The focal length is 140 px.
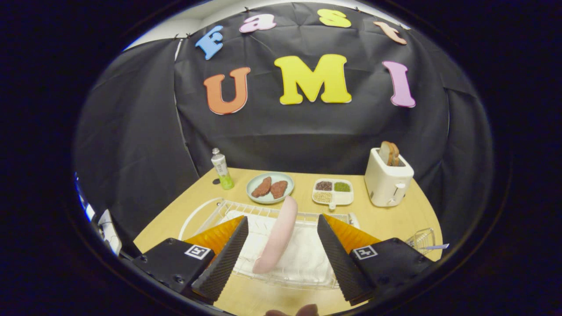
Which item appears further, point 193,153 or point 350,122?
point 193,153

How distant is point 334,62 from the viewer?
0.479 metres

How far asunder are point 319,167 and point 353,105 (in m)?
0.422

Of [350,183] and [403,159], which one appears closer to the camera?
[403,159]

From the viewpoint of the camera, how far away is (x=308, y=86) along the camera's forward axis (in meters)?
0.576

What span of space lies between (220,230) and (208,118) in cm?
85.4

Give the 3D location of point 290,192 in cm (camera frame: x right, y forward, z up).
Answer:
(2.2, 53.3, -13.1)

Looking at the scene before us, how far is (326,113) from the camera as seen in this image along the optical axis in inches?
24.49

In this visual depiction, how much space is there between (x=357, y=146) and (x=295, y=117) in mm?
359

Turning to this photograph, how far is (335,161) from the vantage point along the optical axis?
72.6 cm

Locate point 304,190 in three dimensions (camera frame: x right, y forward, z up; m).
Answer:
(0.080, 0.567, -0.134)

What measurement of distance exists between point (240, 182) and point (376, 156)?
60.2 centimetres

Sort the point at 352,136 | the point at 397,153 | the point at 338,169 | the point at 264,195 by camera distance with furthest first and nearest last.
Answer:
the point at 338,169 → the point at 352,136 → the point at 264,195 → the point at 397,153

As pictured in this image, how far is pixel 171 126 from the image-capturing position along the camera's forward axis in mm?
657

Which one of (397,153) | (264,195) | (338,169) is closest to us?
(397,153)

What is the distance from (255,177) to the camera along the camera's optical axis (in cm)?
65.0

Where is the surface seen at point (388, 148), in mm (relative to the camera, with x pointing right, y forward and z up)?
(372, 405, 58)

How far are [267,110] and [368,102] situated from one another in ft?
1.690

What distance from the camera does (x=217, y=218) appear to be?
41.8 centimetres

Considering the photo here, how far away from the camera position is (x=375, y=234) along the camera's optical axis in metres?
0.310

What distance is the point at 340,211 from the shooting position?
0.434m

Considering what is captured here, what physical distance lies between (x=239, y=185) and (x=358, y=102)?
2.403 ft

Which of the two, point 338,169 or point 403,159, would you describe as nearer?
point 403,159
